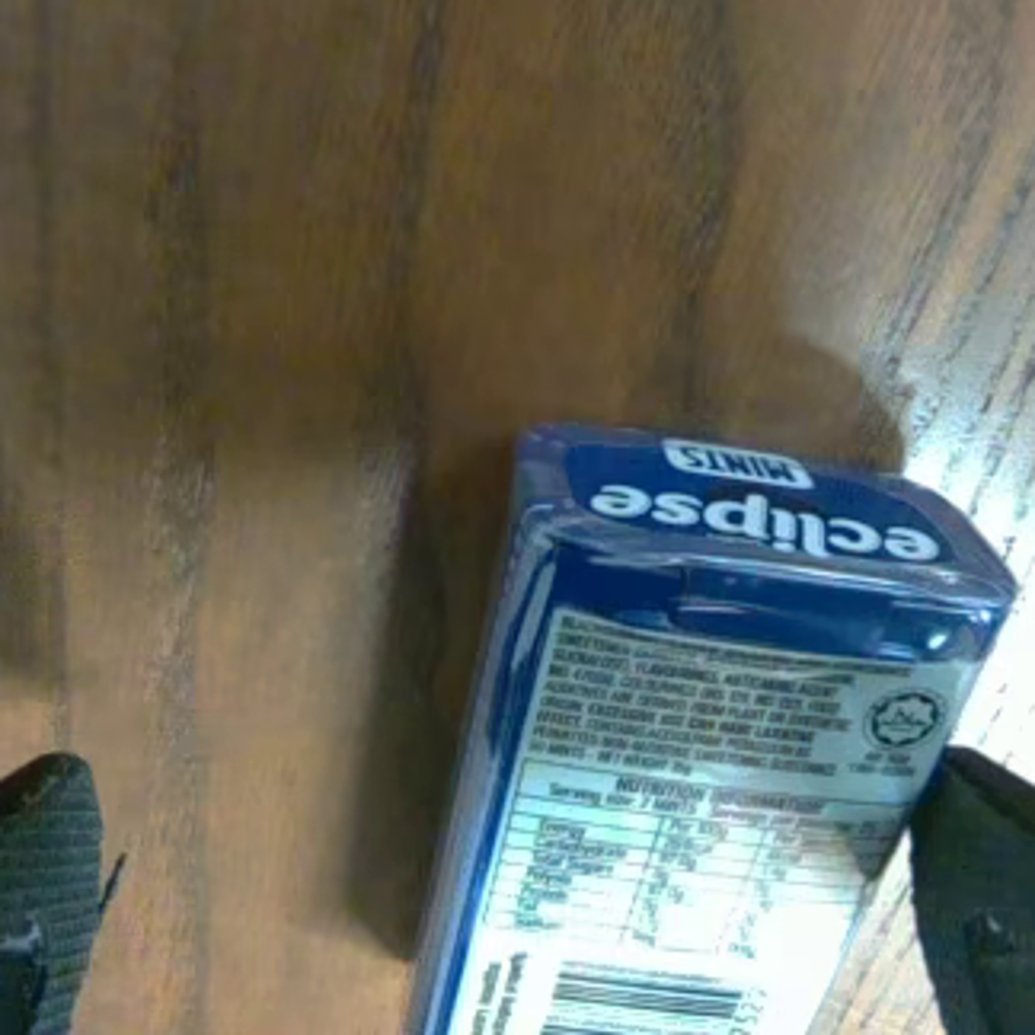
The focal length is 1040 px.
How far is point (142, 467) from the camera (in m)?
0.097
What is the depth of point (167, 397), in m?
0.094
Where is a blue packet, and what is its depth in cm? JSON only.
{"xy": [752, 598], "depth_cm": 7.6}
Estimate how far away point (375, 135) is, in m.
0.084
